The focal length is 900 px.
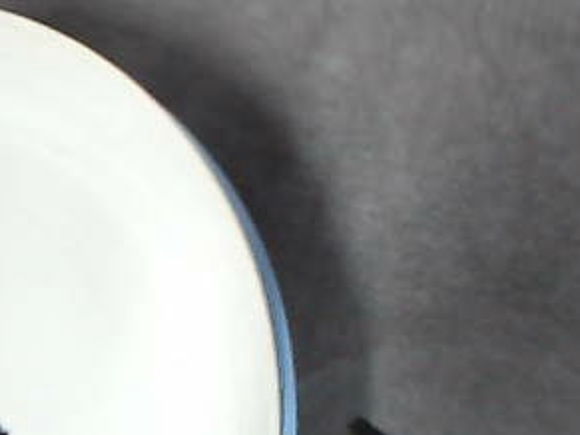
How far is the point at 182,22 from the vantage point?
9.70 inches

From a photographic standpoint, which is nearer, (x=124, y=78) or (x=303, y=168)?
(x=124, y=78)

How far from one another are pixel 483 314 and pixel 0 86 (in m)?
0.136

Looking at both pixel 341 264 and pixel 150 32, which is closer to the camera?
pixel 341 264

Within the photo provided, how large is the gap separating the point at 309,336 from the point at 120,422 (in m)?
0.051

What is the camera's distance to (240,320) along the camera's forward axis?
200mm

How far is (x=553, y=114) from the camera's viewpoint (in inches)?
8.52

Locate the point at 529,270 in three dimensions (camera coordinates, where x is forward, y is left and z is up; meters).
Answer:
(0.208, -0.052, -0.012)

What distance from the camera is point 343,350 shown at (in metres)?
0.214

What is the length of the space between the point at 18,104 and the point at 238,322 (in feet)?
0.291

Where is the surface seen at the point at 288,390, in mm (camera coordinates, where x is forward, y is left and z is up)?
(189, 0, -36)

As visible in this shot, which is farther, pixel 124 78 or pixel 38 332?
pixel 38 332

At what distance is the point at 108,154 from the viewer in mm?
224

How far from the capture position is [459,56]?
8.86 inches

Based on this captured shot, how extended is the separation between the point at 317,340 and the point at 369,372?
0.014 metres

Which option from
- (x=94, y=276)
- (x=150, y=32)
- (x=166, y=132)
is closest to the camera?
(x=166, y=132)

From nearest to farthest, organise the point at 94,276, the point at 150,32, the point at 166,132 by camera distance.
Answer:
1. the point at 166,132
2. the point at 94,276
3. the point at 150,32

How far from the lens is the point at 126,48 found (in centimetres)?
24.9

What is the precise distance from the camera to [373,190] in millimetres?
221

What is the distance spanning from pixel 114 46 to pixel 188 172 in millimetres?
66

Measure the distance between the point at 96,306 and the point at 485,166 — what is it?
10.0 centimetres

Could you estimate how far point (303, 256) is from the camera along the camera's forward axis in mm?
221

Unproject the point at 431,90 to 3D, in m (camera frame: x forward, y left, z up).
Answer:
(0.224, -0.034, 0.031)
